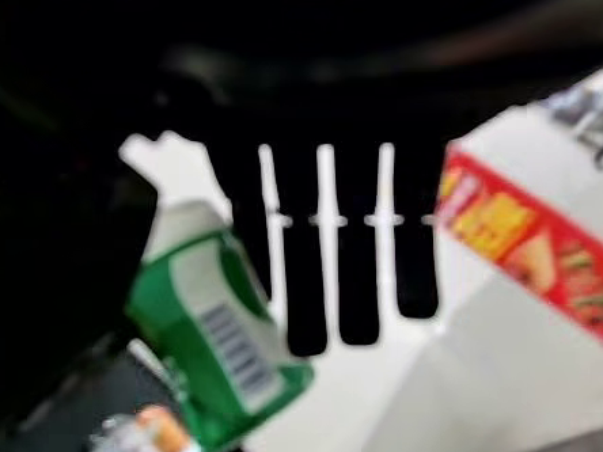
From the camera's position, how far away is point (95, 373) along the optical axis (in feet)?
0.30

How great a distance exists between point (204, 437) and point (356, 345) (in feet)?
0.16

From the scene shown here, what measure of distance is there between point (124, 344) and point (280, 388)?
0.143ft

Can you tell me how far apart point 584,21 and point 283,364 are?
109 millimetres

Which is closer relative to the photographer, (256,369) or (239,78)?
(239,78)

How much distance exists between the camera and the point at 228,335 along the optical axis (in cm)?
12.2

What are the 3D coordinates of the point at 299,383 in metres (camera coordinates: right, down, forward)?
(-0.001, 0.047, 0.122)

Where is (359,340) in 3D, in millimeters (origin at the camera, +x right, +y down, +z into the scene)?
(17, 33, 116)

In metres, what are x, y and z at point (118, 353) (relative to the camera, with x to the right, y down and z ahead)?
(-0.045, 0.032, 0.108)

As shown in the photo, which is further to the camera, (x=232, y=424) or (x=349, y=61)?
(x=232, y=424)

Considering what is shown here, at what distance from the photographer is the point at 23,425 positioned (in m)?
0.08

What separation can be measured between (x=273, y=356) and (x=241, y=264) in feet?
0.10

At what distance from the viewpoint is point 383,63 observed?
0.06 metres

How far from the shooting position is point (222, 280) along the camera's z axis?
124mm

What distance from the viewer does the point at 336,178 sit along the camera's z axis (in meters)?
0.11

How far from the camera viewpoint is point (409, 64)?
0.06m

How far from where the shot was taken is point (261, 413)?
11.8 centimetres

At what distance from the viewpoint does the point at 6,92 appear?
0.06 m

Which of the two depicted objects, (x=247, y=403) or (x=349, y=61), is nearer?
(x=349, y=61)

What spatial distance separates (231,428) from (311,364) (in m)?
0.03

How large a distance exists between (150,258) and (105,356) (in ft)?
0.10
